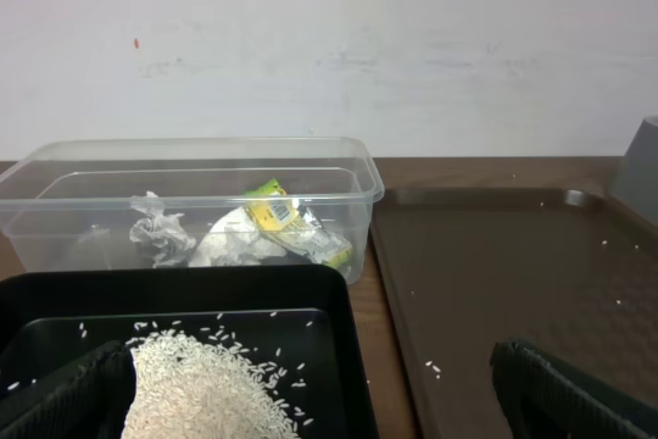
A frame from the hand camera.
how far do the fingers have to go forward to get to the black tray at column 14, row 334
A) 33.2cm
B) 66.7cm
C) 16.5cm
C) 16.5cm
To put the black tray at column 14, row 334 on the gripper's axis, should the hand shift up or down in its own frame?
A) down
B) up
A) down
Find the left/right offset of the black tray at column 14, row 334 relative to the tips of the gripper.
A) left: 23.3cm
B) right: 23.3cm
A) left: 23.3cm
